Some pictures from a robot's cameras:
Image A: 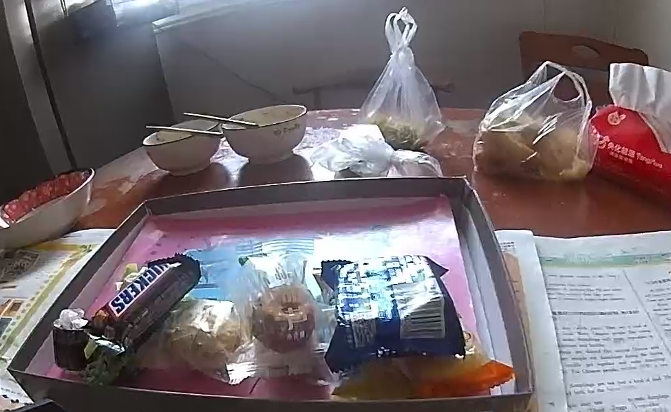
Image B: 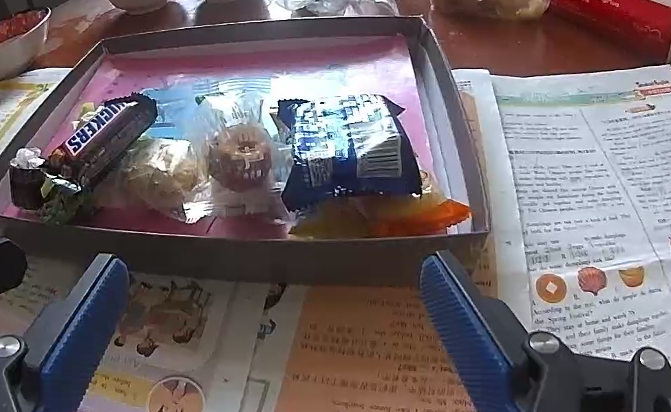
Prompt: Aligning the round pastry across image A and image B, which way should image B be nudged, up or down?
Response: Down

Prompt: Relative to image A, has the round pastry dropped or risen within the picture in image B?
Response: Risen

